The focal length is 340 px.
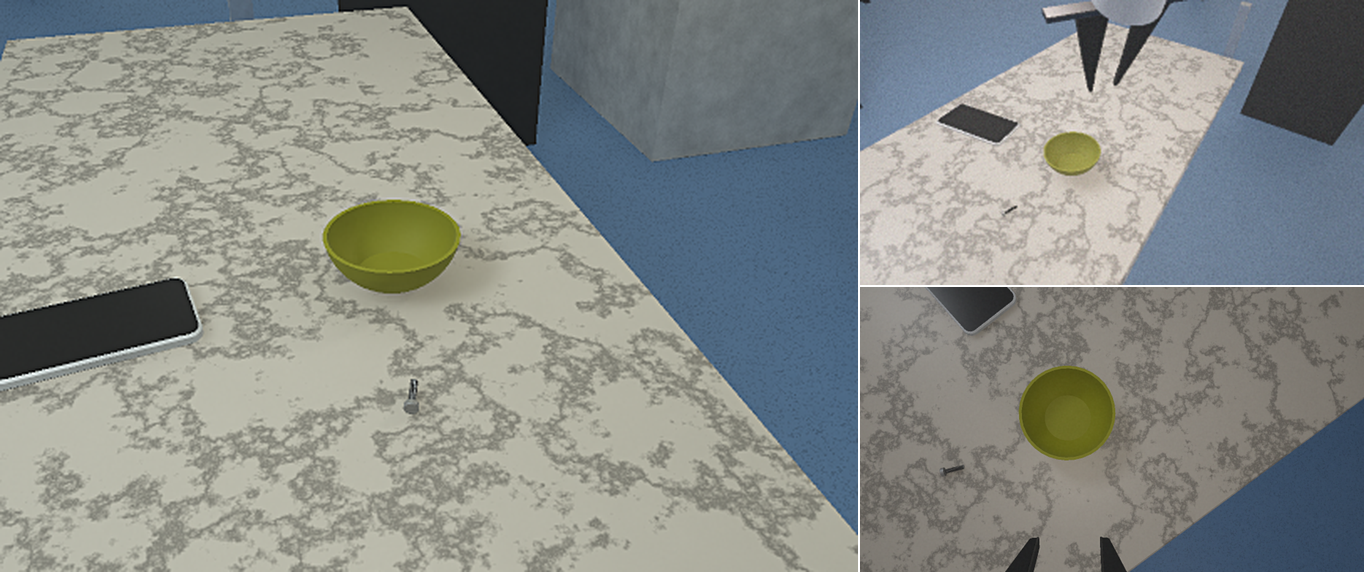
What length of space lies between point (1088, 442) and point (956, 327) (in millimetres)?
204

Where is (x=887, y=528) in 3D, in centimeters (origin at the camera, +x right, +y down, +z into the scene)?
(-23.8, 10.5, 34.0)

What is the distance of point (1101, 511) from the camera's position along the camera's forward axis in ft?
1.21

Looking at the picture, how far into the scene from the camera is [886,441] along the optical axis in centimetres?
35.3

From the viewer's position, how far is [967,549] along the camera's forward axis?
0.35 meters

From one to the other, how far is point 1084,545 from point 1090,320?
10.19 inches

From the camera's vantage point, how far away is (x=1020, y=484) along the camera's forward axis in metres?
0.36

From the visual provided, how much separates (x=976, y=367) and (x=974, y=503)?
15.3cm

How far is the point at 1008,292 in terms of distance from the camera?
385 millimetres

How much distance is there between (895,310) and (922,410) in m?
0.12

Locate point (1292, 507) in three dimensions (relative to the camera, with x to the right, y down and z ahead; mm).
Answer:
(531, 231, 1030)

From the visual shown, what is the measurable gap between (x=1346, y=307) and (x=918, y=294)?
522 mm

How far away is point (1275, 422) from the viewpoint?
1.335ft

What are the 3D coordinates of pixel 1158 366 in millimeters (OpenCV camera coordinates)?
(54, -74, 401)

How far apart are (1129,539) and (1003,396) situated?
21.3 cm

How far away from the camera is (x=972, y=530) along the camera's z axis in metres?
0.35

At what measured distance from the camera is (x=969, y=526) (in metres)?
0.35

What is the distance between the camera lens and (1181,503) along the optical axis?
38.0cm
